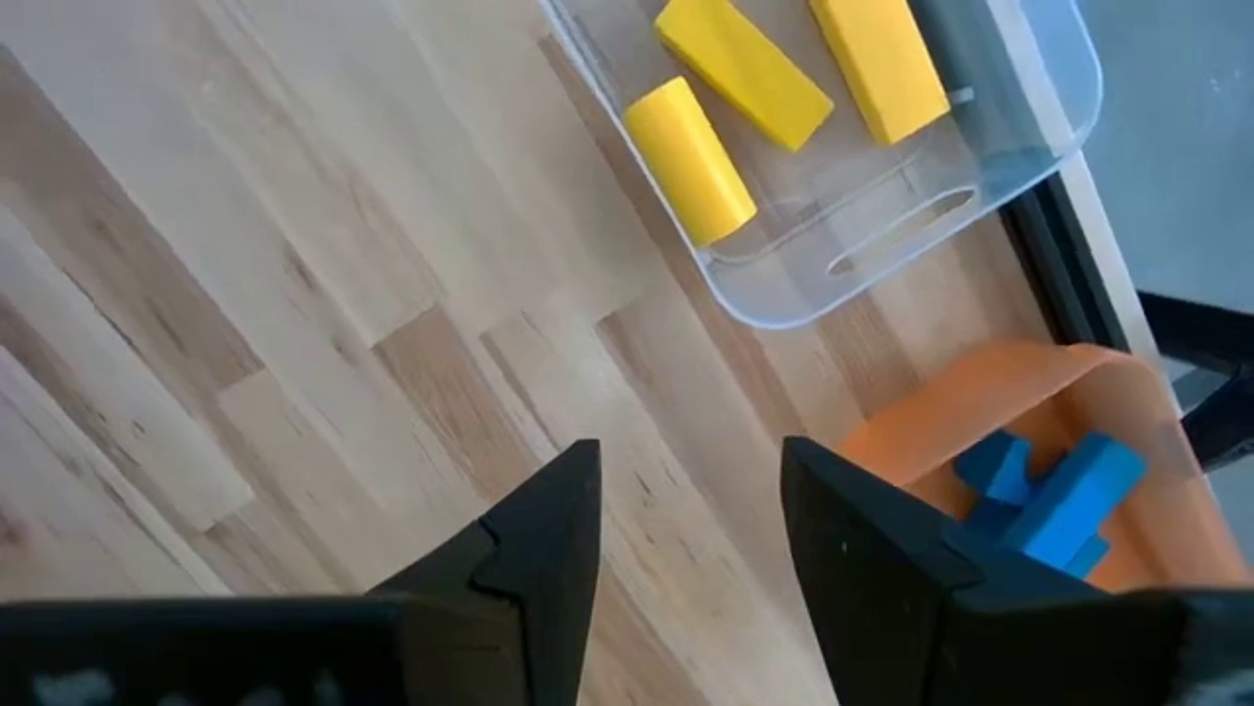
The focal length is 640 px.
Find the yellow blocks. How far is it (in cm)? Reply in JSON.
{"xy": [755, 79], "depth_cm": 25.0}
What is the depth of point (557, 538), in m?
0.072
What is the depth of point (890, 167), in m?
0.281
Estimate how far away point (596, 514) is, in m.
0.094
